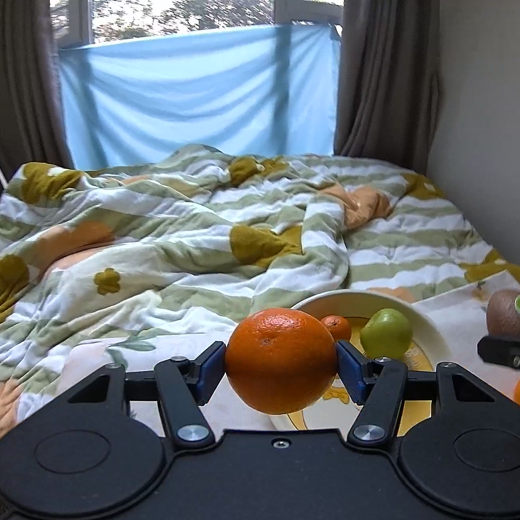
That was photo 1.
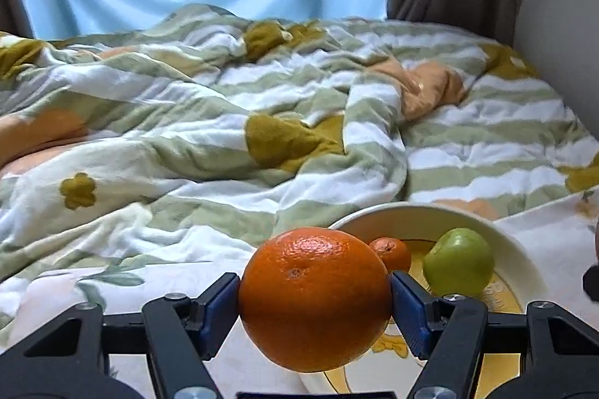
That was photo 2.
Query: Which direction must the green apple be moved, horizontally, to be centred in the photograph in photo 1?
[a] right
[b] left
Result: [b] left
